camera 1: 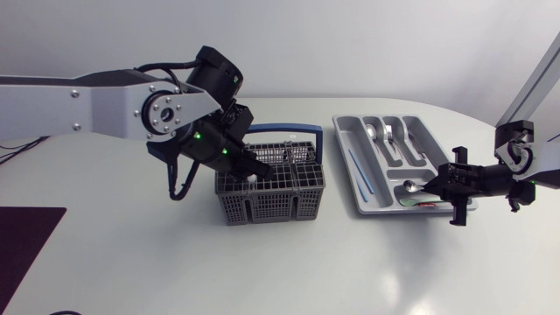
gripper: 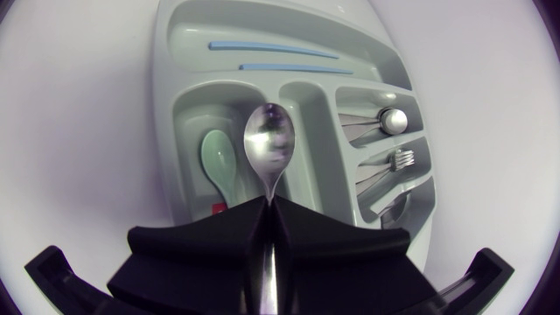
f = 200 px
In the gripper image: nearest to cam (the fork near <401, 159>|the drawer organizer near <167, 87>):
The drawer organizer
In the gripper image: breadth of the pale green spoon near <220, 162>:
2.3 centimeters
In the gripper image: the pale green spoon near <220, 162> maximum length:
4.0 centimeters
